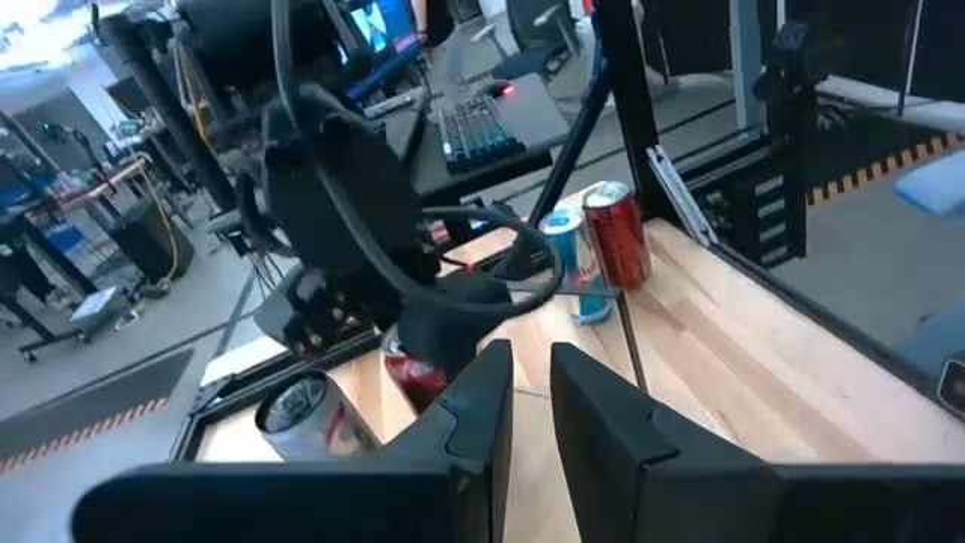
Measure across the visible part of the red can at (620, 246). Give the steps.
Physical span ~ 13.4 cm
Edges: (604, 181), (631, 288)
Apparent span = sqrt((631 - 604)**2 + (288 - 181)**2) = 110 px
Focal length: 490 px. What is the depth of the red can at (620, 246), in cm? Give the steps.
Depth = focal length * physical span / apparent span = 490 * 13.4 / 110 = 59.7 cm
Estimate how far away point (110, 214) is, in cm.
392.7
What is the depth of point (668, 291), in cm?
58.0
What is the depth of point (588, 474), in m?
0.079
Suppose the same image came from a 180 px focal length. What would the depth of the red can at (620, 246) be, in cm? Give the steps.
Depth = focal length * physical span / apparent span = 180 * 13.4 / 110 = 21.9 cm
